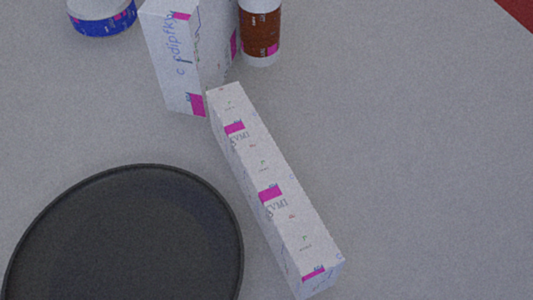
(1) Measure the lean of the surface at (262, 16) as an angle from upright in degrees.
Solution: 0
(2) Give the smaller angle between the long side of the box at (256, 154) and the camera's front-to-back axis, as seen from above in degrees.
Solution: 26
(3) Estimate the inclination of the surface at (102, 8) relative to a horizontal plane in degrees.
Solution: 0
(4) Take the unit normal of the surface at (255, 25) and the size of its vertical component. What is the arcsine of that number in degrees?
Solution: 0
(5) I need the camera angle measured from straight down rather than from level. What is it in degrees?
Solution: 35
